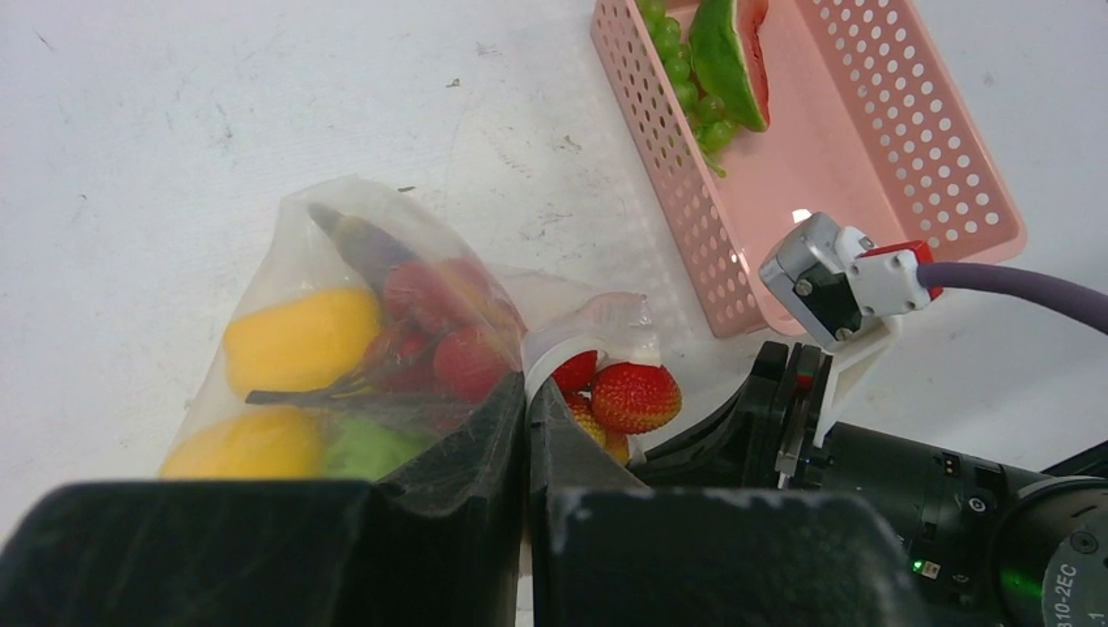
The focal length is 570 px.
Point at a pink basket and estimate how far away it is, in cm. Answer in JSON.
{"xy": [866, 156], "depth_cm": 46.5}
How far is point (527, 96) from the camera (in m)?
0.429
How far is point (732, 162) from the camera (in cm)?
44.2
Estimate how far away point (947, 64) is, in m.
0.504
